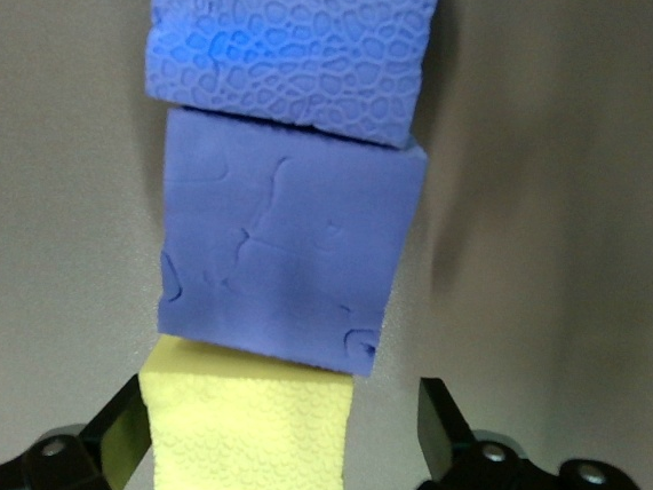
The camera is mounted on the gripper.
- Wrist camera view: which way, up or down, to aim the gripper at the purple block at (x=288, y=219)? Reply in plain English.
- In the wrist camera image, pointing straight at the purple block at (x=288, y=219) requires the gripper to move up.
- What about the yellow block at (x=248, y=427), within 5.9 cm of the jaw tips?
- yes
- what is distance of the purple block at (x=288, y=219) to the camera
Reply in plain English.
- From the viewpoint of this photo, the purple block at (x=288, y=219) is 11 cm away.
